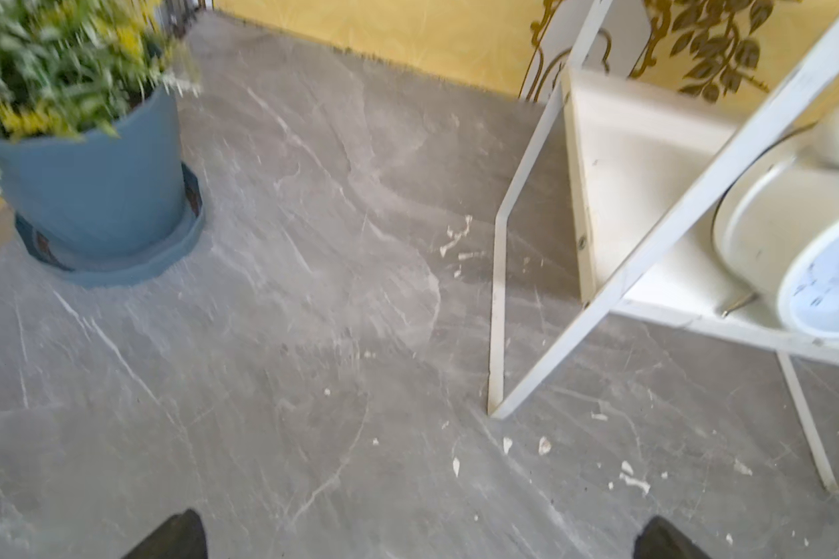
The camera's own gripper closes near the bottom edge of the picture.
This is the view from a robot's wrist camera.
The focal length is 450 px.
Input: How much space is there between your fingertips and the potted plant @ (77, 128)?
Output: roughly 11.3 inches
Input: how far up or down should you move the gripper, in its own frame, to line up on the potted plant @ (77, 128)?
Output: 1.9 inches up
